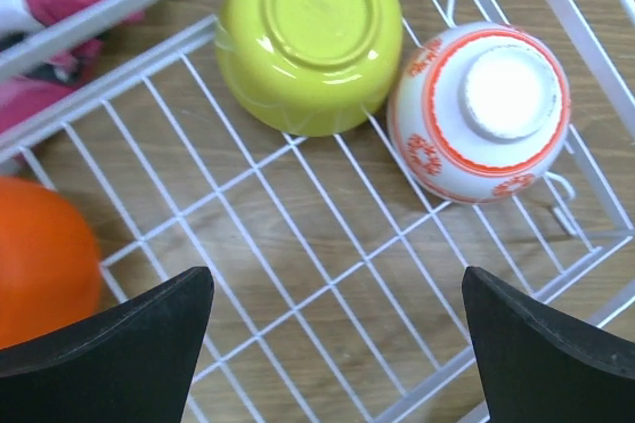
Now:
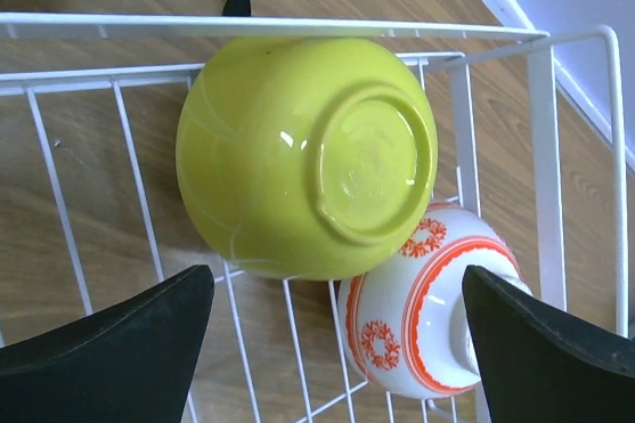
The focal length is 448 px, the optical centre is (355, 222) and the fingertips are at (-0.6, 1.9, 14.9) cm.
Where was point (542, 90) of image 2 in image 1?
out of view
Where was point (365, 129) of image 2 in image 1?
out of view
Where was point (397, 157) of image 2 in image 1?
out of view
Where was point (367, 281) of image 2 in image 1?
[397, 111]
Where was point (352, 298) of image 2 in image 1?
[395, 130]
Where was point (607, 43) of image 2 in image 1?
out of view
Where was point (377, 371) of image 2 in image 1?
[434, 178]
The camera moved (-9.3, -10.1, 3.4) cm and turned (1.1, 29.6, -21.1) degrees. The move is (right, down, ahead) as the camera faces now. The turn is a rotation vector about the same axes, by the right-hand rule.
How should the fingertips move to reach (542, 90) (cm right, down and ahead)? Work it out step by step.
Same point in image 1: out of view, so can't triangulate
Depth by eye ≈ 22.7 cm
Right of the camera = (x - centre x) * depth / focal length = (542 - 355) * 22.7 / 448 = 9.5 cm
Down from the camera = (y - centre y) * depth / focal length = (90 - 222) * 22.7 / 448 = -6.7 cm
Offset = (right, down, depth) - fingertips = (9.5, -6.7, 22.7) - (-0.6, 1.9, 14.9) = (10.1, -8.6, 7.8) cm
Between the fingers? no
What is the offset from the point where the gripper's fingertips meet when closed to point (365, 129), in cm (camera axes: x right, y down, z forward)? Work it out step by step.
Same point in image 1: out of view, so can't triangulate
Depth by eye ≈ 16.1 cm
Right of the camera = (x - centre x) * depth / focal length = (365 - 355) * 16.1 / 448 = 0.4 cm
Down from the camera = (y - centre y) * depth / focal length = (129 - 222) * 16.1 / 448 = -3.3 cm
Offset = (right, down, depth) - fingertips = (0.4, -3.3, 16.1) - (-0.6, 1.9, 14.9) = (1.0, -5.2, 1.2) cm
Between the fingers? no
